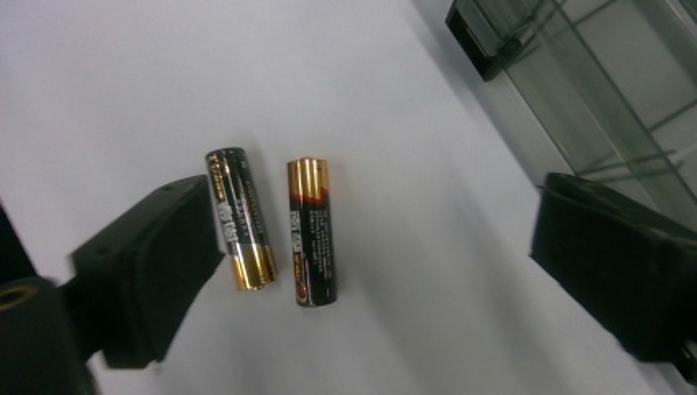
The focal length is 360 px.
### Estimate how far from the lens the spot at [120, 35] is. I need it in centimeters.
14.0

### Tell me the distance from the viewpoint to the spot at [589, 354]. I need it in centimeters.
12.1

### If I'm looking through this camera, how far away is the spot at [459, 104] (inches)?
5.1

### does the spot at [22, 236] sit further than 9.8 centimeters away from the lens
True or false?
True.

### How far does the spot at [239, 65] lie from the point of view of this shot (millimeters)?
136

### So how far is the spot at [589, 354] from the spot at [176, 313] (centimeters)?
13.0

